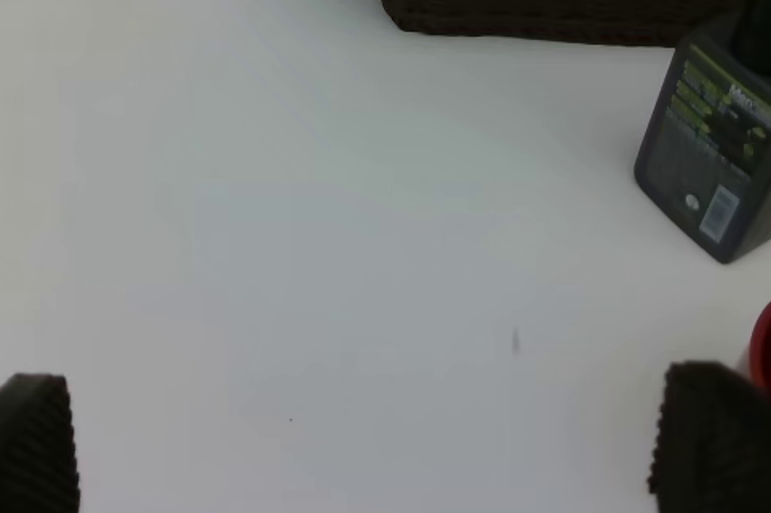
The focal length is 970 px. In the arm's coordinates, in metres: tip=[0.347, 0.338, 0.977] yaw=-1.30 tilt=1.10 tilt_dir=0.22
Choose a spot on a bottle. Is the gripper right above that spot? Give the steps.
Bottle: pixel (739, 133)
Where the gripper would land: below the image
Offset right in the image ~ 0.184 m
Offset up in the image ~ 0.214 m
Image right, in the arm's axes = (cos(yaw), sin(yaw)) = (cos(-1.30), sin(-1.30)) = (0.267, -0.964)
Image up, in the arm's axes = (-sin(yaw), cos(yaw)) = (0.964, 0.267)
Move = offset right * image right + offset up * image up = 0.184 * (0.267, -0.964) + 0.214 * (0.964, 0.267) = (0.255, -0.120) m
Target = tip + move = (0.347, 0.338) + (0.255, -0.120) = (0.602, 0.218) m
Length of the move = sqrt(0.255**2 + (-0.120)**2) = 0.282 m
Lined up (within 0.02 m)? 0.282 >= 0.02, so no
